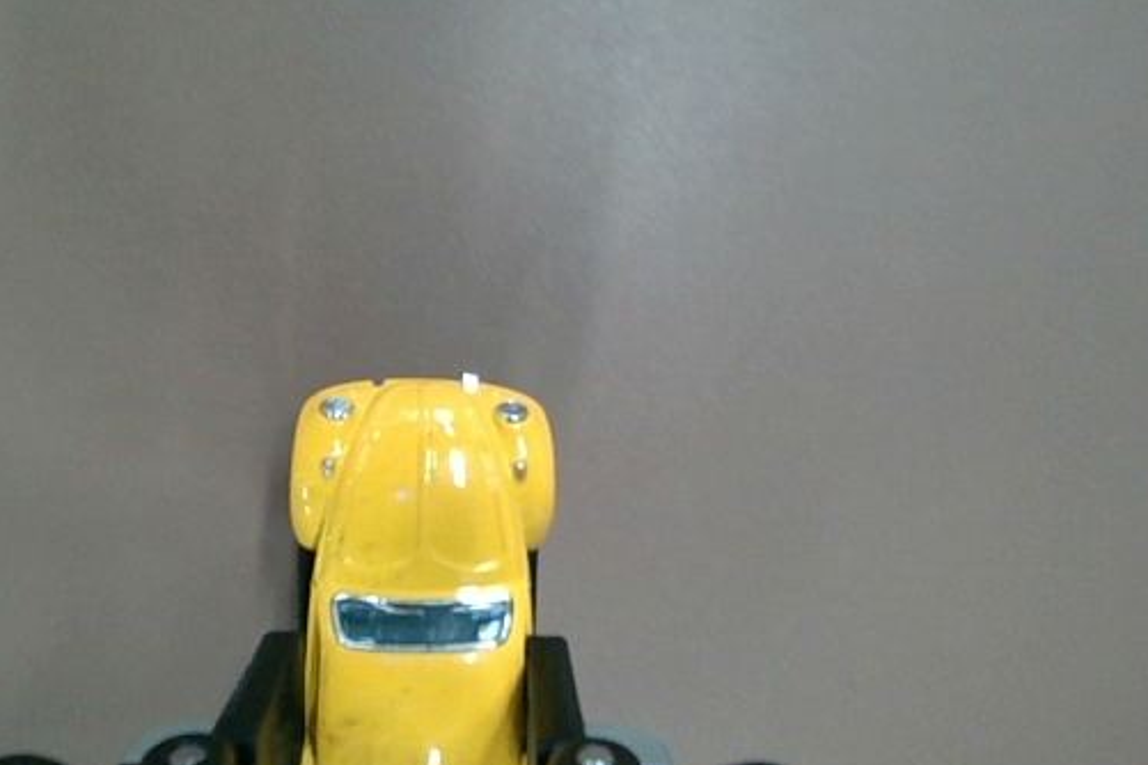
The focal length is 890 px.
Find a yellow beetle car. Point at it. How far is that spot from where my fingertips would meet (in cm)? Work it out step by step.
Where the fingertips would meet: pixel (419, 685), depth ≈ 16.4 cm
Yellow beetle car: pixel (418, 475), depth ≈ 14.3 cm
Forward = object depth - fingertip depth = 14.3 - 16.4 = -2.1 cm
Right of the fingertips ≈ 0.1 cm
Down from the fingertips ≈ -4.2 cm
Total distance = √(forward² + right² + down²) = √((-2.1)² + 0.1² + (-4.2)²) = 4.7 cm
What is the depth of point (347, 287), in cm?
20.5
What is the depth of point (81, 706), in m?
0.202
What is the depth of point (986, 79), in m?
0.215
